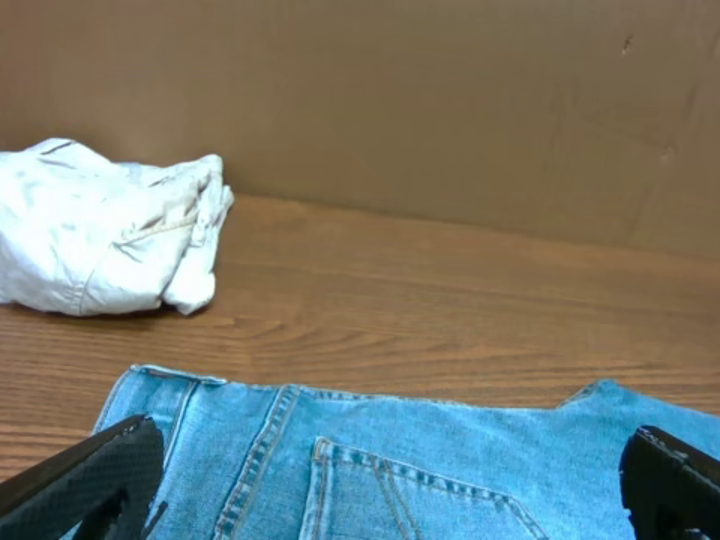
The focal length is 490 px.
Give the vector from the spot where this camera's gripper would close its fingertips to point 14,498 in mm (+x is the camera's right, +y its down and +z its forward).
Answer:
(-50, -5, -31)

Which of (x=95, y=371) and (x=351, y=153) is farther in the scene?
(x=351, y=153)

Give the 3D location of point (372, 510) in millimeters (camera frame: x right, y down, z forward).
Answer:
(7, 129, 260)

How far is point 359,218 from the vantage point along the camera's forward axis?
1.989 feet

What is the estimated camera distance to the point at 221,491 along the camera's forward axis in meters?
0.263

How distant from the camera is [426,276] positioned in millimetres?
503

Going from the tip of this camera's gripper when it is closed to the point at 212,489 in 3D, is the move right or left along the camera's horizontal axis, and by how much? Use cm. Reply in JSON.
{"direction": "left", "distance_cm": 8.4}

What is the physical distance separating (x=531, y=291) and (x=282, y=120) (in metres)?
0.343

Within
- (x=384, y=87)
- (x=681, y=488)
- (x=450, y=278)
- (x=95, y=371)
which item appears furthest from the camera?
(x=384, y=87)

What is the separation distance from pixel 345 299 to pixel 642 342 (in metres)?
0.287

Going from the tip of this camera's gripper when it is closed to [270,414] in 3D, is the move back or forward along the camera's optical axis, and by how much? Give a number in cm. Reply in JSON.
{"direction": "forward", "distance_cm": 21.5}

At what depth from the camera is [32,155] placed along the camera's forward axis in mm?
511

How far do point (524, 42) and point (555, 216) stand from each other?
0.725 feet

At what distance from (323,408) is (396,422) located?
0.049m

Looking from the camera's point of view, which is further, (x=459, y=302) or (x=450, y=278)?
(x=450, y=278)

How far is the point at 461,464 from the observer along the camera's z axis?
0.972ft

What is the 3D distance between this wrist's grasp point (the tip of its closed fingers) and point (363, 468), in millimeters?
204

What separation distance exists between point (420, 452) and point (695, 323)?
37.5cm

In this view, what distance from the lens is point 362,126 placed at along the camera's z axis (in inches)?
22.67

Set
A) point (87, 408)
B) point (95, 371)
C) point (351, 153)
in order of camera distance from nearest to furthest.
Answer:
1. point (87, 408)
2. point (95, 371)
3. point (351, 153)

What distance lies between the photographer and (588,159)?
0.582 meters

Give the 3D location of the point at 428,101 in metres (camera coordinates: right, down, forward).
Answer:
(0.079, -0.194, 0.556)

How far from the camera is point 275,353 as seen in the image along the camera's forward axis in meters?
0.374

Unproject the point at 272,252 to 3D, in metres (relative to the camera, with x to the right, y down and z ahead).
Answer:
(-0.089, -0.018, 0.508)

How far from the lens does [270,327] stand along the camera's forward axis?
39.9 cm

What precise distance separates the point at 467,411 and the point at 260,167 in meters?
0.404
